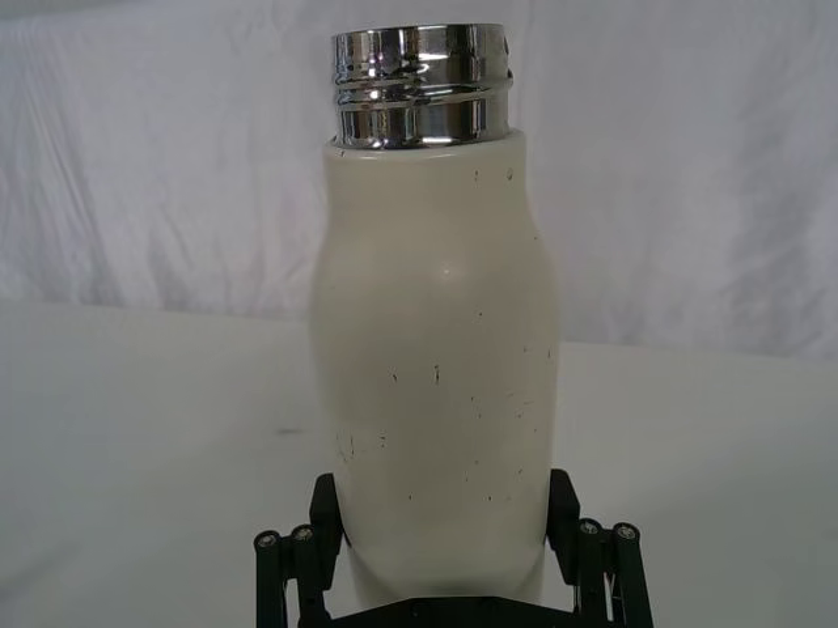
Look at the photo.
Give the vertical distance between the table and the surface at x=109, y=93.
Around 23.0 centimetres
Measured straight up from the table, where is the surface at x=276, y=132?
Around 18.0 centimetres
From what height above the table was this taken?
Around 21.9 centimetres
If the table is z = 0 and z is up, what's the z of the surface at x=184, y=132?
Around 18.6 centimetres
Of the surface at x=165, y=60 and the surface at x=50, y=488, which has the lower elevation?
The surface at x=50, y=488
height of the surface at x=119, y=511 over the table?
Around 0.0 centimetres
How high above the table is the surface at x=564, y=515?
Around 10.6 centimetres
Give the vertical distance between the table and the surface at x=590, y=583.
Around 10.7 centimetres
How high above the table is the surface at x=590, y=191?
Around 11.8 centimetres
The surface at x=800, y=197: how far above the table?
Around 11.1 centimetres
